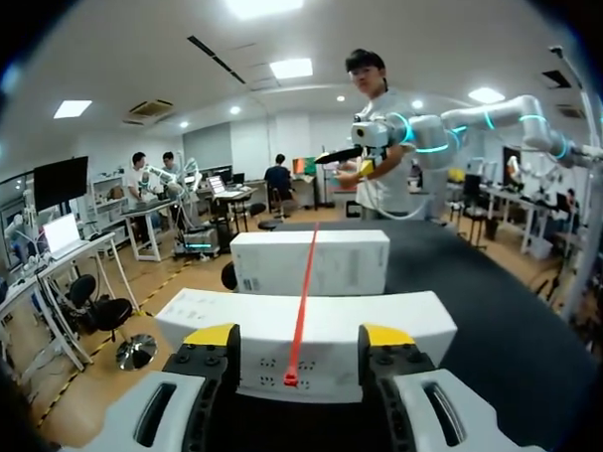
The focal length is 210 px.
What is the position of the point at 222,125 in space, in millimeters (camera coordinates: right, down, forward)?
(-2187, -2800, 5073)

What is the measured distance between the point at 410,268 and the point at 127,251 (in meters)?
4.247

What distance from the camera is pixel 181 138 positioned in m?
5.420

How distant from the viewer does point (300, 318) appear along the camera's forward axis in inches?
6.20

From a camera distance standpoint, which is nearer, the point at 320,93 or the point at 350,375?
the point at 350,375

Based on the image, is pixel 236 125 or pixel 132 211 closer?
pixel 132 211

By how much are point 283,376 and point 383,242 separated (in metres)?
0.261

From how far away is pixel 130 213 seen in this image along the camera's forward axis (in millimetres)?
2259

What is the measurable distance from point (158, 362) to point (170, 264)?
1725 millimetres

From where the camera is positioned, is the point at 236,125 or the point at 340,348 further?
the point at 236,125

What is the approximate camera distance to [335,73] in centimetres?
282.9

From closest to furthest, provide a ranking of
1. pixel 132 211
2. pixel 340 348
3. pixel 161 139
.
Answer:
pixel 340 348 < pixel 132 211 < pixel 161 139

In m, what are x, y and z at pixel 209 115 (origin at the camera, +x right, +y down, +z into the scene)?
(-2.183, -2.647, 4.173)

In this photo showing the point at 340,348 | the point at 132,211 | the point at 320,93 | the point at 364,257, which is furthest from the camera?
the point at 320,93

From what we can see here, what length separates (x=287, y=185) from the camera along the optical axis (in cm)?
409.9

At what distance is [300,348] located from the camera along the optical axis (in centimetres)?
14.1

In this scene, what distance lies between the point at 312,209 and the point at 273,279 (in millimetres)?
4678

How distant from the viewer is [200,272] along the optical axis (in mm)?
2144

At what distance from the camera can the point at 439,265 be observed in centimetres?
44.0

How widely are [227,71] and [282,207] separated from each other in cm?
289.0

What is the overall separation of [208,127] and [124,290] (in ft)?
16.276

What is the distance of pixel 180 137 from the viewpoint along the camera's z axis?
5.353 meters

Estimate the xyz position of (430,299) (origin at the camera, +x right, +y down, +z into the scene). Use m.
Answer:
(0.125, 0.070, 0.167)
